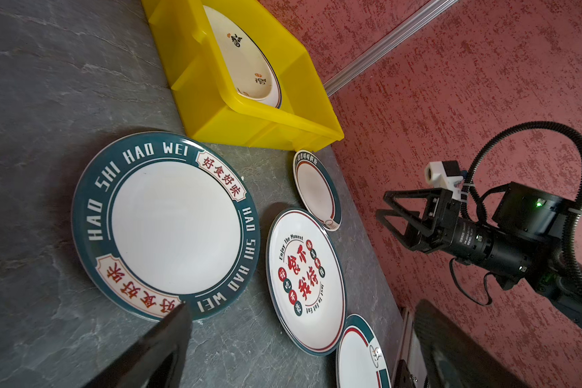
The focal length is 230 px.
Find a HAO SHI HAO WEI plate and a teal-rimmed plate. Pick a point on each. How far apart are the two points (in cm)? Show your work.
HAO SHI HAO WEI plate: at (165, 217), depth ≈ 22.5 cm
Teal-rimmed plate: at (315, 187), depth ≈ 52.5 cm
Offset in the image plane ≈ 16.7 cm
Depth offset = 52.5 - 22.5 = 30.0 cm
Total distance = √(offset in the image plane² + depth offset²) = √(16.7² + 30.0²) = 34.3 cm
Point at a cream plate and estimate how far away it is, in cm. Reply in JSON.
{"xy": [363, 371], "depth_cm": 39.1}
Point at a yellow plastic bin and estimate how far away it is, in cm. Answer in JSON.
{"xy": [223, 117], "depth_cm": 26.7}
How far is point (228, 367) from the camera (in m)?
0.22
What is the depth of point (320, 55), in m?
0.67
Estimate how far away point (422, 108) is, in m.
0.70
